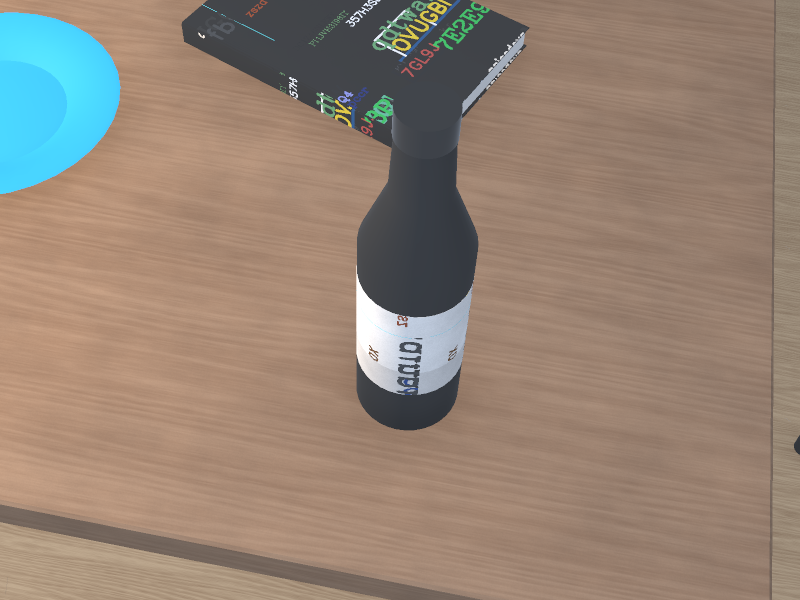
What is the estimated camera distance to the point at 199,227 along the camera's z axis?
2.458 feet

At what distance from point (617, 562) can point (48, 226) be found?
1.341 feet

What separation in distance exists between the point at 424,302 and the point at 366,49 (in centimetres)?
31.7

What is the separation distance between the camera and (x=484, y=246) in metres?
0.748

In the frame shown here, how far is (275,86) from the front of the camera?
0.822 metres

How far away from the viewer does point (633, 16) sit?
881 mm

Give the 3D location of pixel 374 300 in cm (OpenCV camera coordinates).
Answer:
(-1.3, 0.0, 57.7)

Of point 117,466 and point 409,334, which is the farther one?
point 117,466

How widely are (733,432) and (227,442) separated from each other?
0.958 ft

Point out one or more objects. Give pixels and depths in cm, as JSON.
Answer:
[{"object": "book", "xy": [359, 50], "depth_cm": 82.3}]

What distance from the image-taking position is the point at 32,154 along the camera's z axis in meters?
0.773

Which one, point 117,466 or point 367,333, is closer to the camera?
point 367,333

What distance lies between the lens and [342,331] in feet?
2.317

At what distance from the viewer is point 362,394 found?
0.665 m

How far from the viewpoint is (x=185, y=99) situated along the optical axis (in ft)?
2.673

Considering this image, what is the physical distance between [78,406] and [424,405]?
0.657 ft

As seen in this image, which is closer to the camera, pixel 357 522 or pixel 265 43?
pixel 357 522

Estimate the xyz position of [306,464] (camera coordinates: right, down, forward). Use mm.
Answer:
(-53, 92, 654)
